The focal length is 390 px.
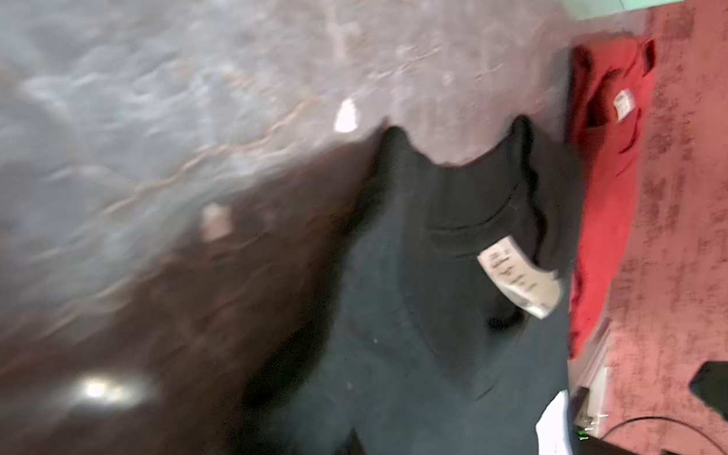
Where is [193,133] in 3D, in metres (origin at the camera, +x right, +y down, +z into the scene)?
(-0.034, -0.017, 0.072)

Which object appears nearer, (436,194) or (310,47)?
(310,47)

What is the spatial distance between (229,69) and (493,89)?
0.145 m

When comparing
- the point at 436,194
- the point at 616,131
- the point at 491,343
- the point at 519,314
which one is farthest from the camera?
the point at 616,131

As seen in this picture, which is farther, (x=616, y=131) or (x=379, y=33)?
(x=616, y=131)

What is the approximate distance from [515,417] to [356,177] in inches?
6.51

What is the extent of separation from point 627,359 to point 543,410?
51.6 centimetres

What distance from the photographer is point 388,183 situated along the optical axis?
0.395 ft

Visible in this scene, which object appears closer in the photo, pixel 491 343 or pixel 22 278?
pixel 22 278

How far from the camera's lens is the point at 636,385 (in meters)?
0.660

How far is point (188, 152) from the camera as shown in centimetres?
7.2

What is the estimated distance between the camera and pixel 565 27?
27.5 cm

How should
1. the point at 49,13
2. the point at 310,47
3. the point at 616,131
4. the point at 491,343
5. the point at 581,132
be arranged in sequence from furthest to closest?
the point at 616,131
the point at 581,132
the point at 491,343
the point at 310,47
the point at 49,13

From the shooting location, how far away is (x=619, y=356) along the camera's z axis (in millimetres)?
670

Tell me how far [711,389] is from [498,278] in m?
0.100

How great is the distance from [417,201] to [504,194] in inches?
2.98

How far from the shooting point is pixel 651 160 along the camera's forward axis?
2.045ft

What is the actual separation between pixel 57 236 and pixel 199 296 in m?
0.029

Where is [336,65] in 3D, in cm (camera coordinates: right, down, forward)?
(-0.8, -4.0, 10.3)

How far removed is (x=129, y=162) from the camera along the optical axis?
63mm

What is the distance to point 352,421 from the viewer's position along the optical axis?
0.113 meters

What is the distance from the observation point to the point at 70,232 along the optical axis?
57 mm

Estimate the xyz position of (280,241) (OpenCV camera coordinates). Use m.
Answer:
(-0.021, 0.003, 0.094)
